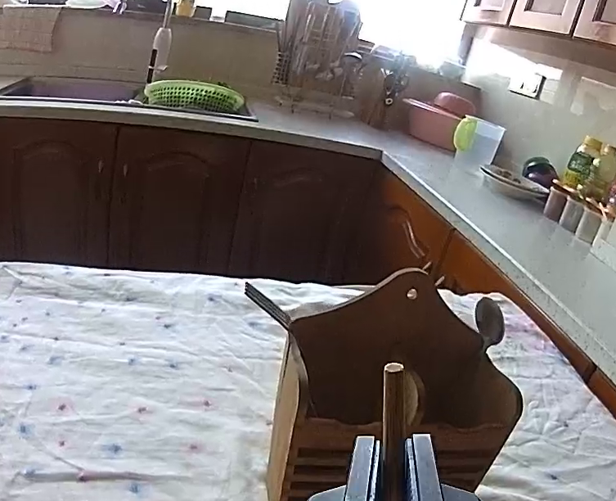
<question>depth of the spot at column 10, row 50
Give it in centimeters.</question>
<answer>146.1 centimeters.</answer>
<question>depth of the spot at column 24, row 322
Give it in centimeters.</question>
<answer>45.8 centimeters.</answer>
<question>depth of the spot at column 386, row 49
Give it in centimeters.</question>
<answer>174.4 centimeters.</answer>
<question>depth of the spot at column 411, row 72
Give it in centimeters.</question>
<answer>180.8 centimeters.</answer>
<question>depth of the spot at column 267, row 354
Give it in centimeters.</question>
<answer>50.1 centimeters.</answer>
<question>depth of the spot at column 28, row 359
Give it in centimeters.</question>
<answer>41.3 centimeters.</answer>
